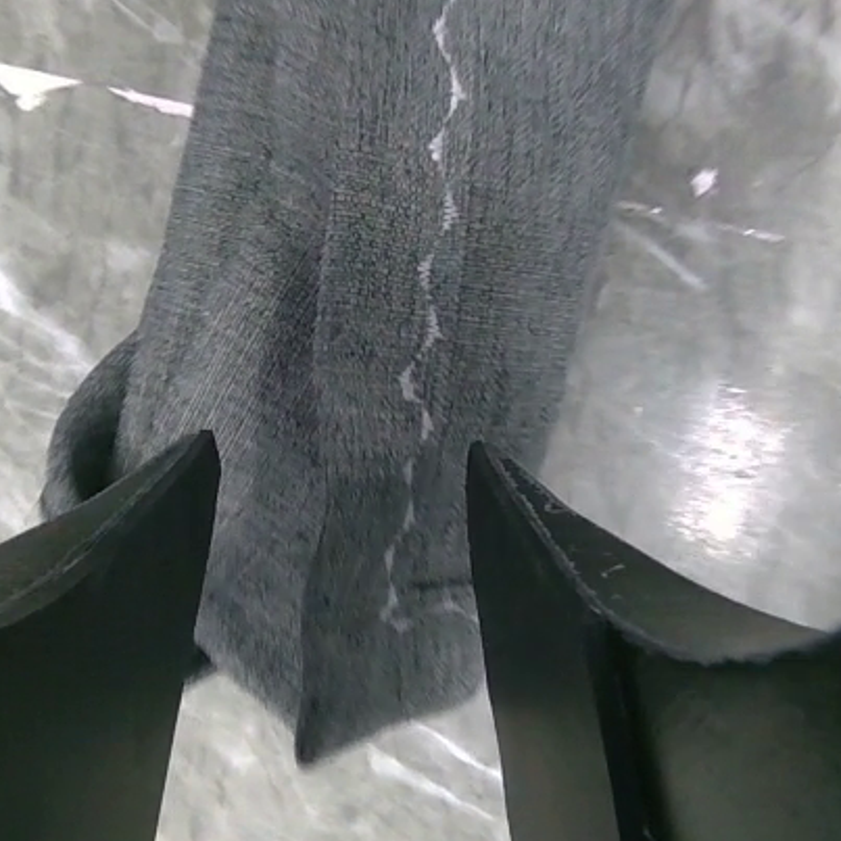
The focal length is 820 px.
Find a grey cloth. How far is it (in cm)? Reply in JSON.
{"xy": [439, 23], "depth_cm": 15.5}
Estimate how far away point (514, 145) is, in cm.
16.0
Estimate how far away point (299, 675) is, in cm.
16.3
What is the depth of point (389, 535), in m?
0.163
